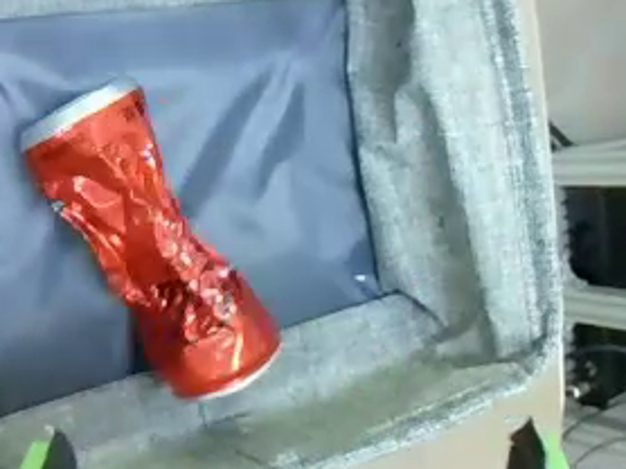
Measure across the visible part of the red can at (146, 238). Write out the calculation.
Real span ≈ 12.5 cm
Edges: (68, 104), (234, 389)
Apparent span = √((234 - 68)² + (389 - 104)²) = 330 px
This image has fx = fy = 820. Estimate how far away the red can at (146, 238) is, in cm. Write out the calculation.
Distance = focal length · real span / apparent span = 820 · 12.5 / 330 = 31.1 cm
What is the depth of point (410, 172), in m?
0.378
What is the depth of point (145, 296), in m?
0.306
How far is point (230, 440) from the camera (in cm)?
34.4
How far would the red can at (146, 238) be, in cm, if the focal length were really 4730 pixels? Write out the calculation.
Distance = focal length · real span / apparent span = 4730 · 12.5 / 330 = 179.2 cm
